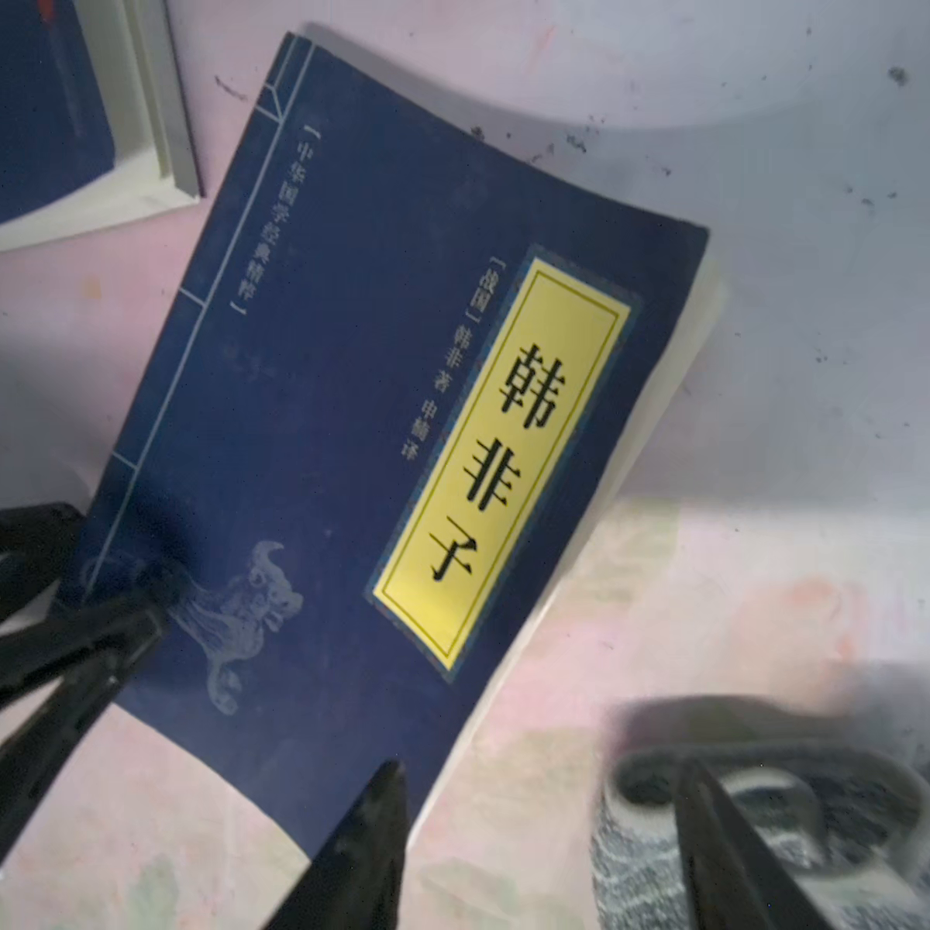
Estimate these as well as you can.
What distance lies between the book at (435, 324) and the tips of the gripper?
About 0.106 meters.
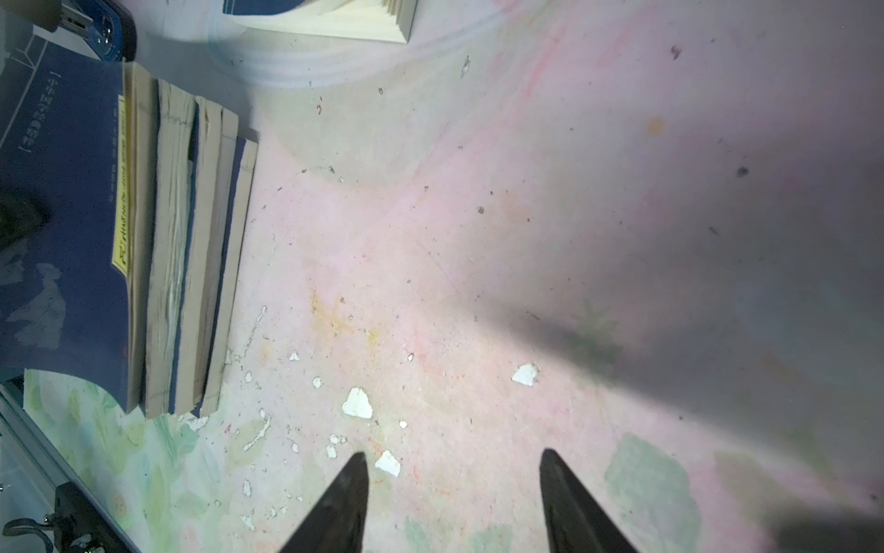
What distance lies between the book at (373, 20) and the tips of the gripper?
About 0.183 meters.
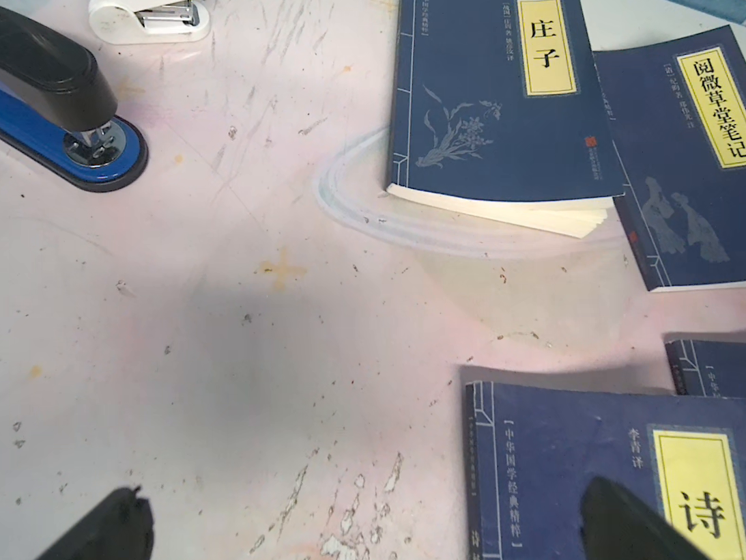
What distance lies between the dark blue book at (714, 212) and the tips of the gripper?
About 0.319 meters.
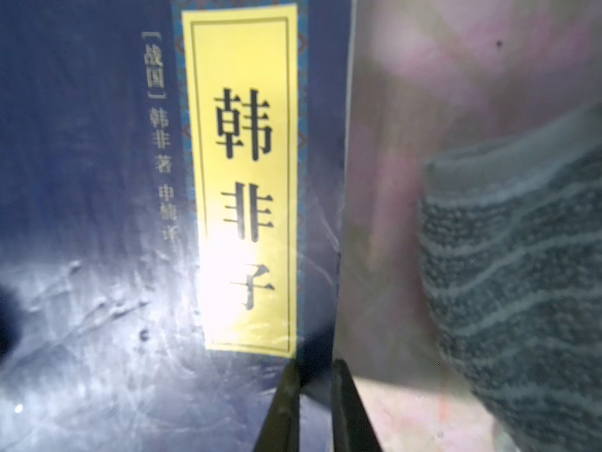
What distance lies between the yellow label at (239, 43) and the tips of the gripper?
About 0.092 meters.
